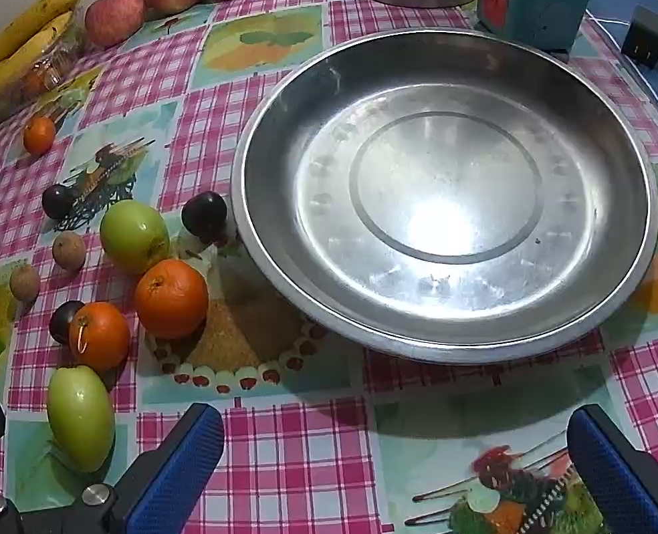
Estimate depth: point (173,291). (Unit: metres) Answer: 0.19m
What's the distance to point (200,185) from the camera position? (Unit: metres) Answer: 0.26m
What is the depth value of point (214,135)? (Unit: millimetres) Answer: 277mm
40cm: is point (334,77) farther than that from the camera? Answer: No
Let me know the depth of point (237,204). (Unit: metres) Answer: 0.20m
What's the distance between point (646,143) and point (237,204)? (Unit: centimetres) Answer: 28cm
